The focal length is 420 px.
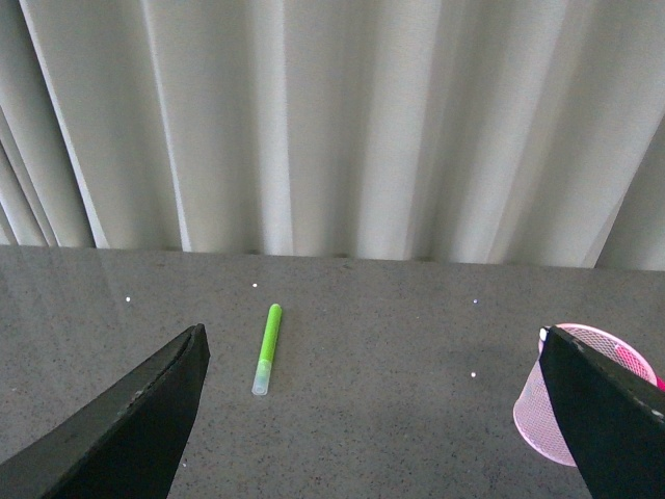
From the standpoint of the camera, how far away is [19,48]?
495 mm

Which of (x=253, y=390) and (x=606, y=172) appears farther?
(x=606, y=172)

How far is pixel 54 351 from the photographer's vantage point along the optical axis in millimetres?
466

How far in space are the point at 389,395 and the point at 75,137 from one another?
50.7cm

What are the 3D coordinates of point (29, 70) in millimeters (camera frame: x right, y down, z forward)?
(-376, -230, 510)

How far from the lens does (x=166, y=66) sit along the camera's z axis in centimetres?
49.5

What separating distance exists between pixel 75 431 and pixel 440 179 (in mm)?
619

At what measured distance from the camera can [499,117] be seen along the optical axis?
1.799ft

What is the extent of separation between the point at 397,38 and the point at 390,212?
0.762ft

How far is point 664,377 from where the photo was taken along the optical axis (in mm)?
475

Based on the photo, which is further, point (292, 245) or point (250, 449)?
point (292, 245)

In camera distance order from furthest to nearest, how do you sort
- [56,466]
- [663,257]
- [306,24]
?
1. [663,257]
2. [306,24]
3. [56,466]

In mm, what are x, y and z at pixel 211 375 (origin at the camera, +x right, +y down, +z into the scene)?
(-131, 130, 447)

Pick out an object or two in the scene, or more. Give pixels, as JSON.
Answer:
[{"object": "cup", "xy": [534, 412]}]

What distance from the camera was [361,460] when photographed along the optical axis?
374 millimetres

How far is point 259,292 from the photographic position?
1.884 feet

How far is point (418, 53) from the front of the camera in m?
0.490

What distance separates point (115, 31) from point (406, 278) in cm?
50.0
